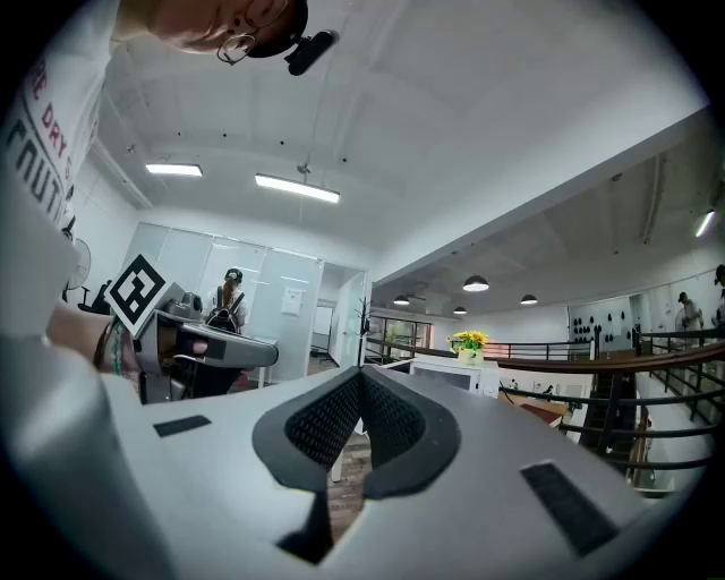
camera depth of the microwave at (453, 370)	67 cm
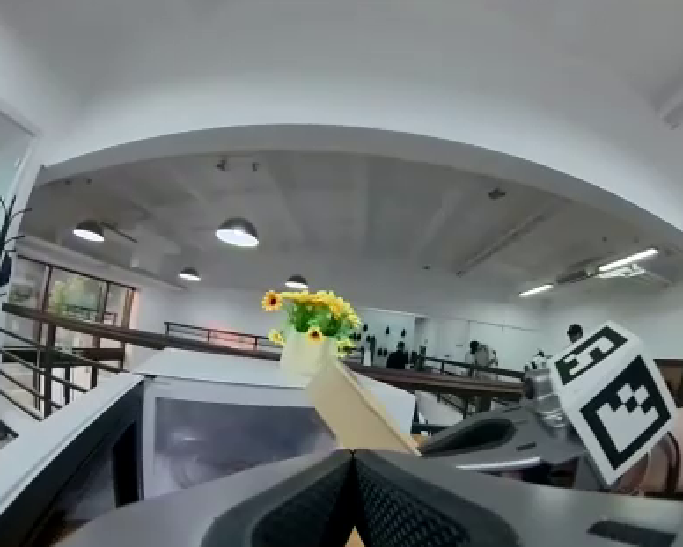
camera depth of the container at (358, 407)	21 cm
